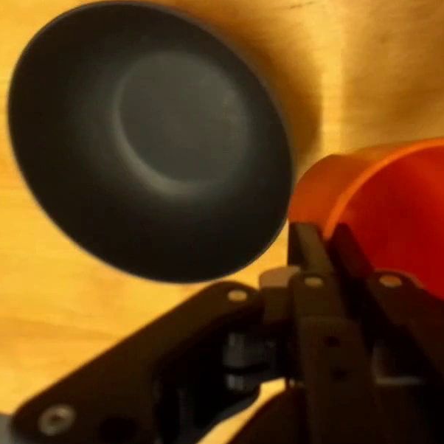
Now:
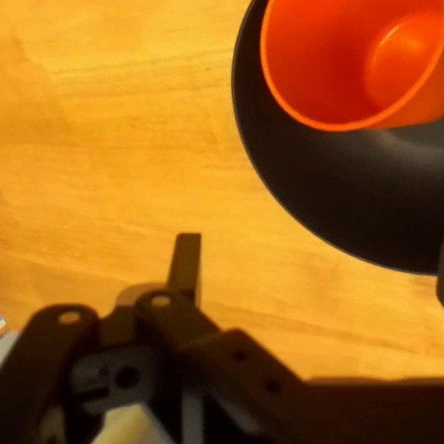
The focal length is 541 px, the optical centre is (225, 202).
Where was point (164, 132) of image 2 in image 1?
out of view
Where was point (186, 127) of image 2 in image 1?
out of view
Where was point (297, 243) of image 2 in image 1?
[84, 257]
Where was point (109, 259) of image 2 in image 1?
out of view
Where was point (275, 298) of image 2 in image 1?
[67, 309]
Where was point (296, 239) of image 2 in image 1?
[83, 253]
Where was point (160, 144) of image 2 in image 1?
out of view
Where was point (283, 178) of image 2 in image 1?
[55, 198]
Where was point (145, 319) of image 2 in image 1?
on the gripper
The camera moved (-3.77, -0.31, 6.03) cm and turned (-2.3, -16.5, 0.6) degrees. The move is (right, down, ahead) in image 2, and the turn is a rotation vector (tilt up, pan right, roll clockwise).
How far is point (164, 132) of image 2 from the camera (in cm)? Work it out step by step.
Match in image 1: out of view, so can't triangulate
Depth ≈ 41.0 cm
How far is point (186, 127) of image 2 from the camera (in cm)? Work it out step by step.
Match in image 1: out of view, so can't triangulate
Depth ≈ 39.6 cm
